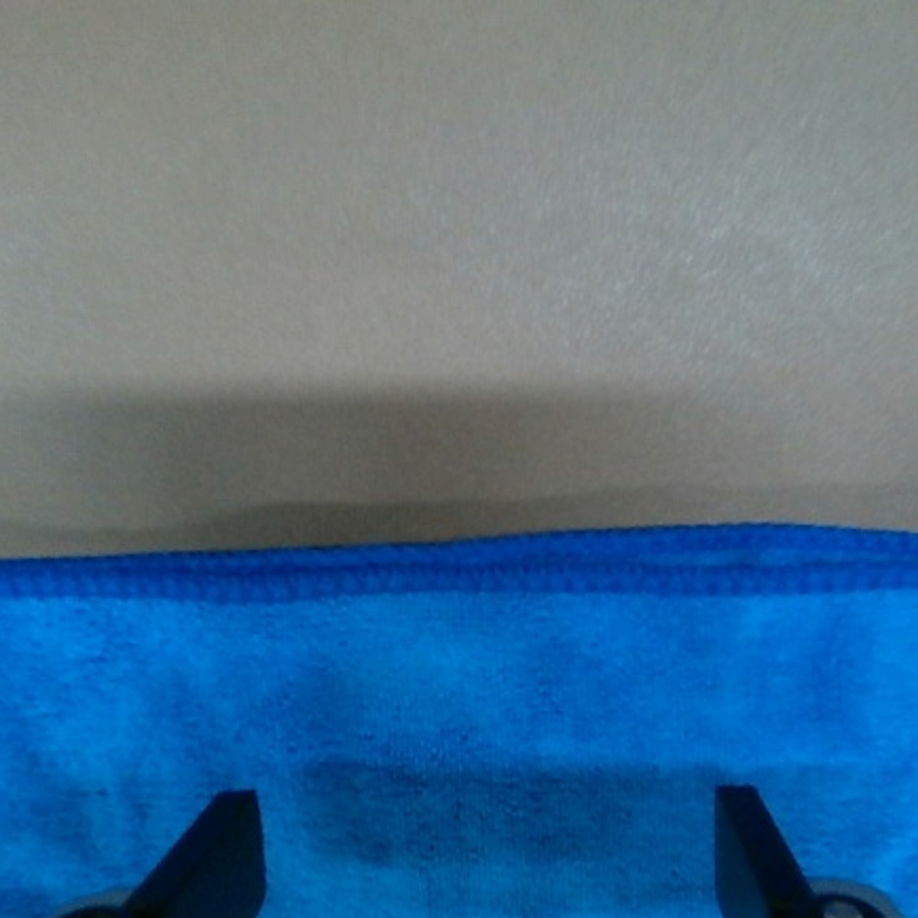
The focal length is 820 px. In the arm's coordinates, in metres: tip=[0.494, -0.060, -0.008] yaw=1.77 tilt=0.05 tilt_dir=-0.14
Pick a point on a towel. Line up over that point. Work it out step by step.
Towel: pixel (496, 699)
Spot straight below the gripper: (488, 808)
Gap right in the image ≈ 0.002 m
Gap up in the image ≈ 0.027 m
Image right, in the arm's axes = (cos(yaw), sin(yaw)) = (cos(1.77), sin(1.77)) = (-0.198, 0.980)
Image up, in the arm's axes = (-sin(yaw), cos(yaw)) = (-0.980, -0.198)
Move = gap right × image right + gap up × image up = 0.002 × (-0.198, 0.980) + 0.027 × (-0.980, -0.198) = (-0.027, -0.003) m
Target = tip + move = (0.494, -0.060) + (-0.027, -0.003) = (0.467, -0.063) m
Distance to move = √((-0.027)² + (-0.003)²) = 0.027 m
Already lined up (within 0.02 m)? 0.027 ≥ 0.02, so no
